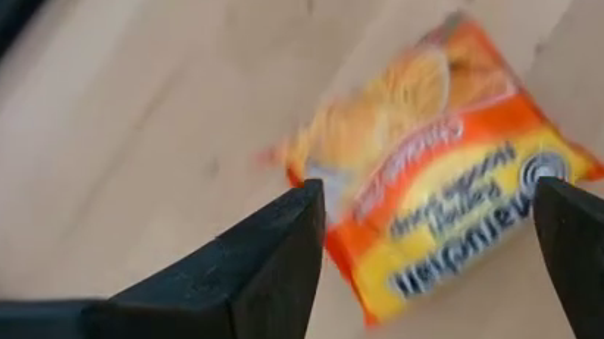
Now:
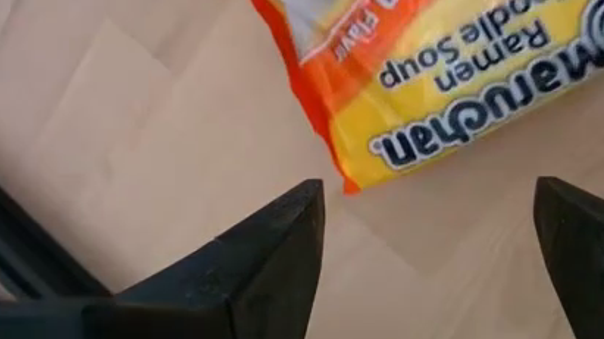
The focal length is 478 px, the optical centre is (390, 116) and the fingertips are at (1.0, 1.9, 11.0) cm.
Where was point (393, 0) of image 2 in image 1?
[393, 175]
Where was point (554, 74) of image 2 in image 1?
[509, 215]
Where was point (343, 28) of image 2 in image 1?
[361, 198]
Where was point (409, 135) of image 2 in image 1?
[414, 271]
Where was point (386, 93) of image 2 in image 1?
[395, 242]
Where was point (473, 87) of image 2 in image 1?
[456, 230]
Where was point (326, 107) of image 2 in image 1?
[352, 258]
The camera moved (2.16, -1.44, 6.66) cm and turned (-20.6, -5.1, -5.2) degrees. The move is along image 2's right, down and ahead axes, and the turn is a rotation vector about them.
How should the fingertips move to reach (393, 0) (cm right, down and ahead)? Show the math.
Match in image 1: (393, 175)
Lens distortion: small
Corrected for the turn = (393, 175) rotated by (20.6, 5.1, 5.2) degrees = (439, 3)
Disparity in x = 439 - 393 = 46 px
Pixels from centre = 439 - 390 = 49 px
Depth = (focal length × move right - pixels from centre × move ahead) / disparity = (478 × 2.16 - 49 × 6.66) / 46 = (1032.48 - 326.34) / 46 = 706.14 / 46 = 15.4 cm
Right of the camera = (x - centre x) × depth / focal length = (393 - 390) × 15.4 / 478 = 0.1 cm
Down from the camera = (y - centre y) × depth / focal length = (0 - 116) × 15.4 / 478 = -3.7 cm
Offset = (right, down, depth) - fingertips = (0.1, -3.7, 15.4) - (1.0, 1.9, 11.0) = (-0.9, -5.6, 4.4) cm
Between the fingers? no
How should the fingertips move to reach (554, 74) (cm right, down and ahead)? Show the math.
Match in image 1: (509, 215)
Lens distortion: small
Corrected for the turn = (509, 215) rotated by (20.6, 5.1, 5.2) degrees = (552, 54)
Disparity in y = 54 - 74 = -20 px
Pixels from centre = 54 - 116 = -62 px
Depth = (focal length × move down - pixels from centre × move ahead) / disparity = (478 × (-1.44) - (-62) × 6.66) / (-20) = (-688.32 - (-412.92)) / (-20) = -275.4 / (-20) = 13.8 cm
Right of the camera = (x - centre x) × depth / focal length = (554 - 390) × 13.8 / 478 = 4.7 cm
Down from the camera = (y - centre y) × depth / focal length = (74 - 116) × 13.8 / 478 = -1.2 cm
Offset = (right, down, depth) - fingertips = (4.7, -1.2, 13.8) - (1.0, 1.9, 11.0) = (3.7, -3.1, 2.8) cm
Between the fingers? no
